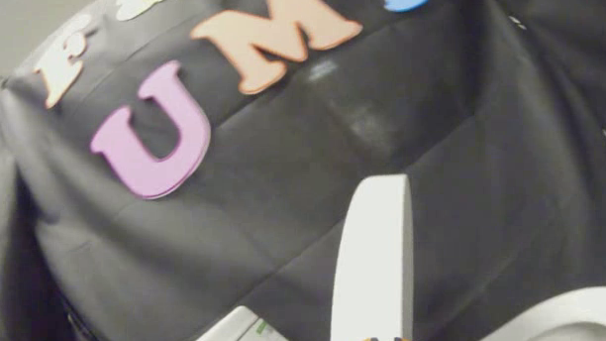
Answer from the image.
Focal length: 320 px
Where along the depth axis is the point at (557,143), counting from the camera? Use a full sentence.
=> The range from the camera to the point at (557,143) is 0.658 meters.
How far is the point at (182,219) away from the point at (345,25)? Use a full sentence.
=> The distance from the point at (182,219) to the point at (345,25) is 0.644 meters.
From where this photo was taken, how far away is the point at (557,162)? Use a full sentence.
=> Looking through the camera, the point at (557,162) is about 0.652 meters away.
Depth of the point at (145,138) from the viewer? Use a full sentence.
=> Judging by eye, the point at (145,138) is 0.736 meters from the camera.
Looking at this photo, what's the depth of the point at (345,25)? Use a full sentence.
=> The camera is separated from the point at (345,25) by 0.737 meters.
